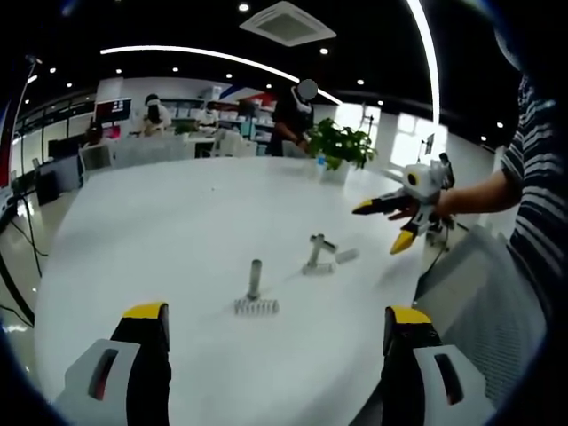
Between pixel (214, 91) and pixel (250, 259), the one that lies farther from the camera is pixel (214, 91).
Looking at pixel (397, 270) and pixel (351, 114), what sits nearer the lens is pixel (397, 270).
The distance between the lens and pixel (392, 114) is 372.6 centimetres.
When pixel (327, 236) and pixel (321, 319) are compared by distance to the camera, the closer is pixel (321, 319).
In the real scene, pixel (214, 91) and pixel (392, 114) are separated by 480.3 centimetres, point to point.
